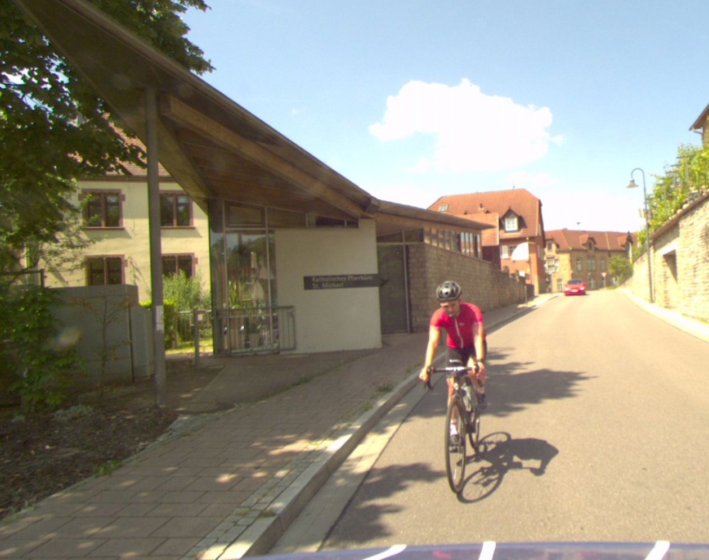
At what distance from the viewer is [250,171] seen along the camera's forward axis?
8.94m

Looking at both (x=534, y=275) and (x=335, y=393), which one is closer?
(x=335, y=393)

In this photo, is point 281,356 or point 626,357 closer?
point 626,357

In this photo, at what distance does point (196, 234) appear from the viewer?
2973cm

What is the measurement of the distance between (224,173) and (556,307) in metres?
21.1

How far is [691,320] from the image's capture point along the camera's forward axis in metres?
14.9

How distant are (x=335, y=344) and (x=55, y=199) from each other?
6.53 meters

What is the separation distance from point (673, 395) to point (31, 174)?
434 inches

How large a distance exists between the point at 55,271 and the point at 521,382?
2656 centimetres

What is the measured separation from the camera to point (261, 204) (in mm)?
12502

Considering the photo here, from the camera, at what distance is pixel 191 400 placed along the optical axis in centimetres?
829

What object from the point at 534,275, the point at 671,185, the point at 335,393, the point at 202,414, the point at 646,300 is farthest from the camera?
the point at 534,275

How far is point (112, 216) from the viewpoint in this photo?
33.8m

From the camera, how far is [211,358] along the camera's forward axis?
1294 centimetres

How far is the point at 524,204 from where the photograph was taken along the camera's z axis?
5164 cm

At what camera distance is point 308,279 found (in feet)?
41.6

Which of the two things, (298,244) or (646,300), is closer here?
(298,244)

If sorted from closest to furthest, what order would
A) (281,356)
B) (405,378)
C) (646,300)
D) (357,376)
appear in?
1. (405,378)
2. (357,376)
3. (281,356)
4. (646,300)

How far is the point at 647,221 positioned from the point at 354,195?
22412 mm

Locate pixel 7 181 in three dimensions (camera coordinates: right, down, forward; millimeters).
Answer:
(-5375, -1602, 10217)

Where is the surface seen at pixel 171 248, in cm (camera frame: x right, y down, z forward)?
(-870, -158, 2957)

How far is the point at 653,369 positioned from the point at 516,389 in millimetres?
2910

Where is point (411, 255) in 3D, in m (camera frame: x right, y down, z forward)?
(1.91, -0.76, 16.10)
